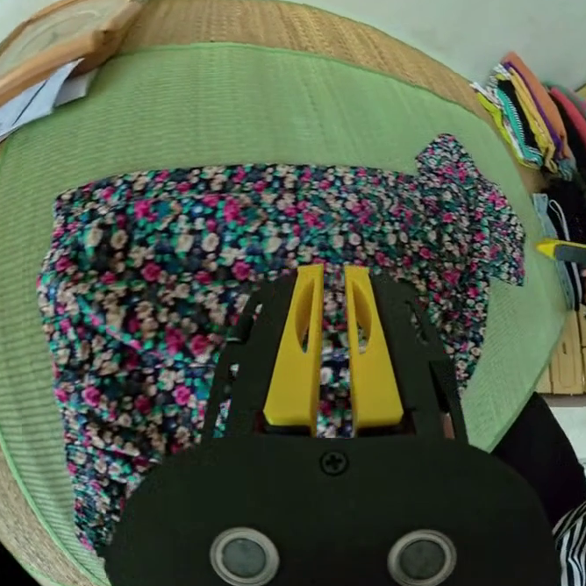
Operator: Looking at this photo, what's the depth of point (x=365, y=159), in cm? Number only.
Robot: 29.4
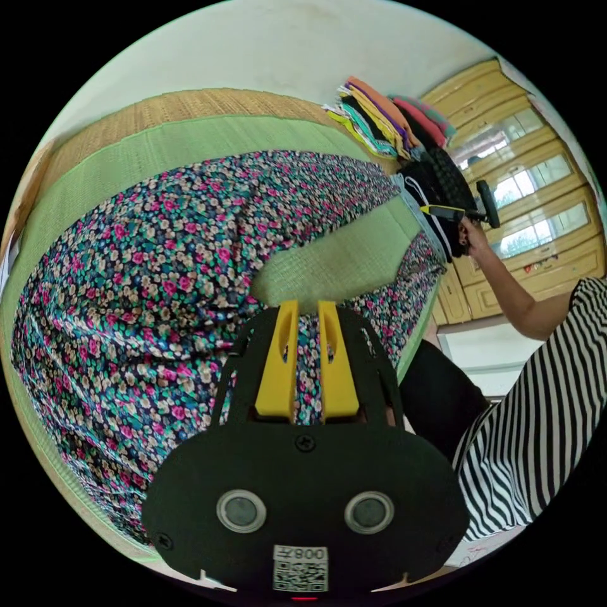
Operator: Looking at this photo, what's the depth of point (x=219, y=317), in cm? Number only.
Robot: 18.0
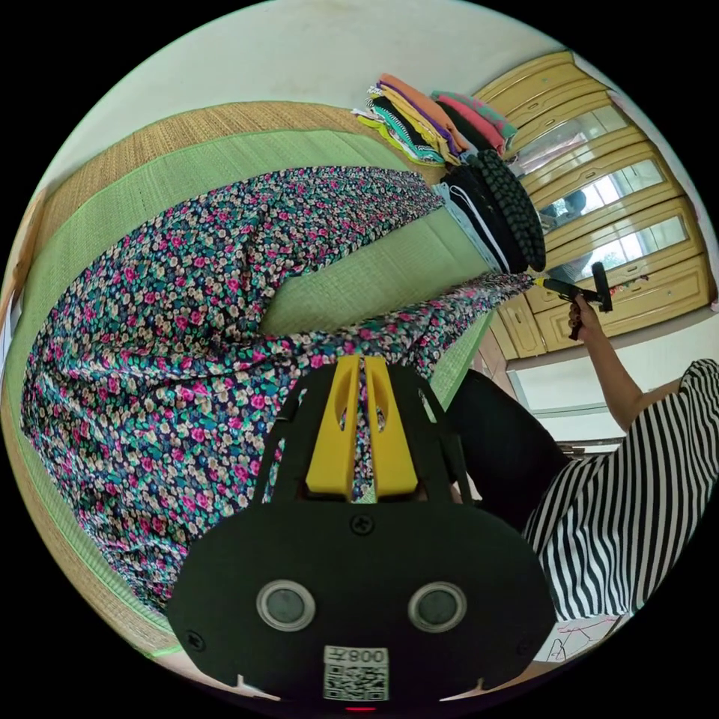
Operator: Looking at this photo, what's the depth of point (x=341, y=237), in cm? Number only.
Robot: 30.6
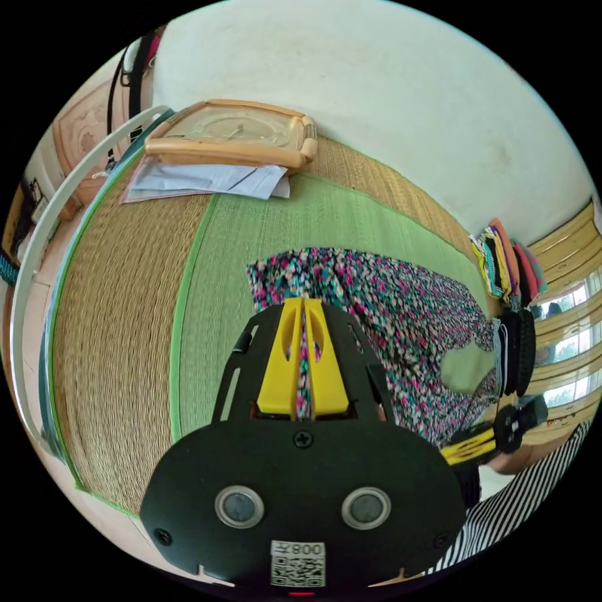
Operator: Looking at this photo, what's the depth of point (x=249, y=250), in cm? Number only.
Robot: 24.5
